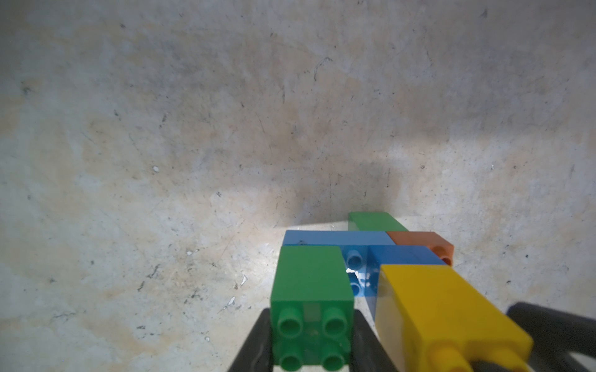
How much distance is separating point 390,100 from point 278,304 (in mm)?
144

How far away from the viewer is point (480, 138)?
16.2 cm

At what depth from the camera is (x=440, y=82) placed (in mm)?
149

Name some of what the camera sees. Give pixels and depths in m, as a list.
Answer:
- green brick (311, 280): 0.076 m

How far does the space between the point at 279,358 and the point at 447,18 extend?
206 millimetres

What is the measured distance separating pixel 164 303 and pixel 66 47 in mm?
175

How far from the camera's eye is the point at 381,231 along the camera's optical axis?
11.9cm

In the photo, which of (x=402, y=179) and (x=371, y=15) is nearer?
(x=371, y=15)

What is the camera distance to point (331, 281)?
0.08m

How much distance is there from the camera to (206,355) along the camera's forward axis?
0.18m

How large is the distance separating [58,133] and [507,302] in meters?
0.39

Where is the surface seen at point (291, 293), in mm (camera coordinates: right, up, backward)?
(-4, -31, -70)

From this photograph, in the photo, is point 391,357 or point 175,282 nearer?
point 391,357

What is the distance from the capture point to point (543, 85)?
156 mm

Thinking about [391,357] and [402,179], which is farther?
[402,179]

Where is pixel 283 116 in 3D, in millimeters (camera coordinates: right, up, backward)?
(-14, 51, -145)

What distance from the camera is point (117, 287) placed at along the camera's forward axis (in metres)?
0.16

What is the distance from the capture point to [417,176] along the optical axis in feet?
0.54
